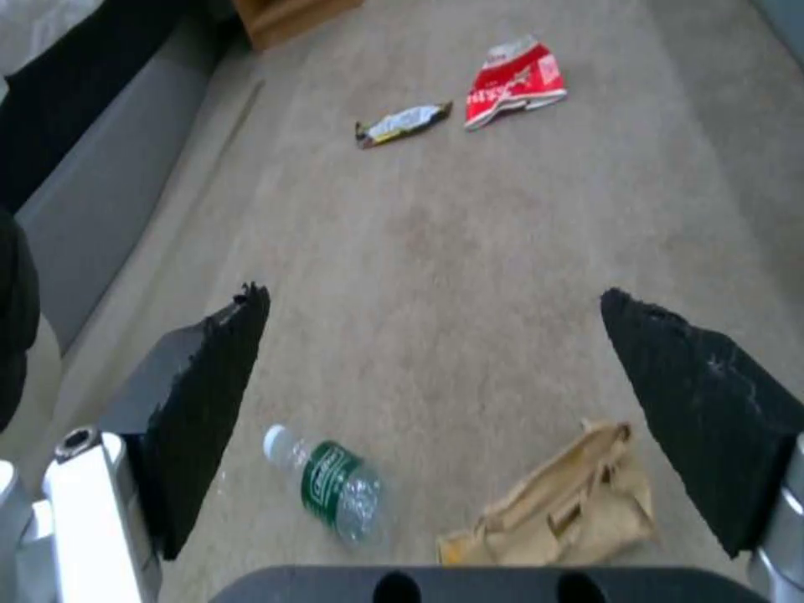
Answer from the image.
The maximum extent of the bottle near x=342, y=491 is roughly 16.7 cm.
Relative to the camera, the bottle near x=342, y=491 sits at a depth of 37.5 cm.
